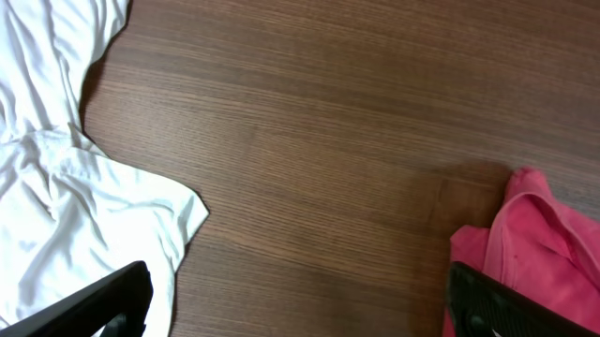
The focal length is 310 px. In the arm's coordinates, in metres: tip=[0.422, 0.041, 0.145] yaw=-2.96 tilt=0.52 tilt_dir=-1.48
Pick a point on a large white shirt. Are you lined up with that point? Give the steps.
Large white shirt: pixel (97, 215)
Where the gripper would land: (288, 222)
Offset right in the picture ≈ -0.150 m
Offset up in the picture ≈ 0.004 m
Picture right, in the arm's axes = (cos(yaw), sin(yaw)) = (cos(-2.96), sin(-2.96)) = (-0.984, -0.181)
Picture up, in the arm's axes = (-sin(yaw), cos(yaw)) = (0.181, -0.984)
Move = offset right · picture right + offset up · picture up = -0.150 · (-0.984, -0.181) + 0.004 · (0.181, -0.984) = (0.148, 0.023) m
Goal = tip + move = (0.422, 0.041) + (0.148, 0.023) = (0.570, 0.064) m
Distance to move = √(0.148² + 0.023²) = 0.150 m
Lined up (within 0.02 m)? 0.150 ≥ 0.02, so no
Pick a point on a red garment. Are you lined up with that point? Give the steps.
Red garment: pixel (536, 252)
Where the gripper would land: (288, 222)
Offset right in the picture ≈ 0.180 m
Offset up in the picture ≈ -0.016 m
Picture right, in the arm's axes = (cos(yaw), sin(yaw)) = (cos(-2.96), sin(-2.96)) = (-0.984, -0.181)
Picture up, in the arm's axes = (-sin(yaw), cos(yaw)) = (0.181, -0.984)
Move = offset right · picture right + offset up · picture up = 0.180 · (-0.984, -0.181) + (-0.016) · (0.181, -0.984) = (-0.180, -0.017) m
Goal = tip + move = (0.422, 0.041) + (-0.180, -0.017) = (0.242, 0.024) m
Distance to move = √((-0.180)² + (-0.017)²) = 0.181 m
Lined up (within 0.02 m)? 0.181 ≥ 0.02, so no
